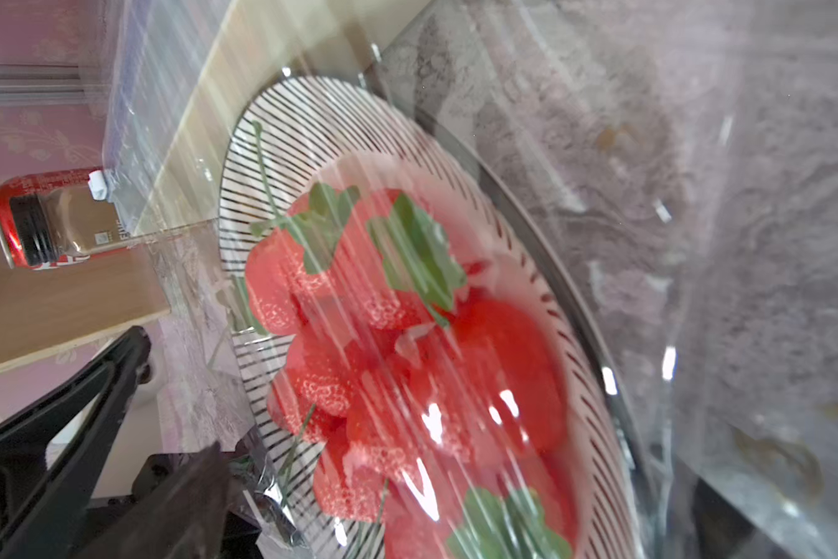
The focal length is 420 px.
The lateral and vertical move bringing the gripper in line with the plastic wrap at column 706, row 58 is 5.5 centimeters right and 7.9 centimeters up.
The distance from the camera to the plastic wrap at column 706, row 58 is 8.4 centimeters.
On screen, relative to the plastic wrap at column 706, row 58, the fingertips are lower.
